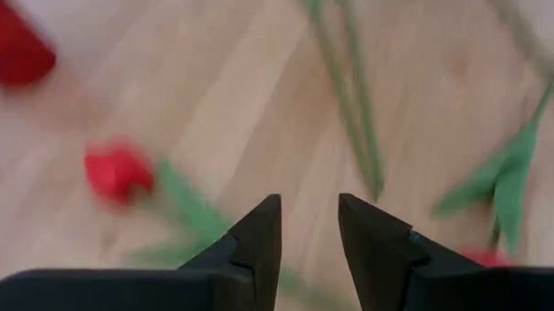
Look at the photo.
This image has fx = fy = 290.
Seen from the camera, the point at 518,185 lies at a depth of twenty centimetres.
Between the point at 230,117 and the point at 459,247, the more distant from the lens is the point at 230,117.
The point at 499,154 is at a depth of twenty-one centimetres.
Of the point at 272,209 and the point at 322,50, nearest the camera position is the point at 272,209.
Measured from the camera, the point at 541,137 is twenty-two centimetres away.
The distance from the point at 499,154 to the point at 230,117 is twenty centimetres.
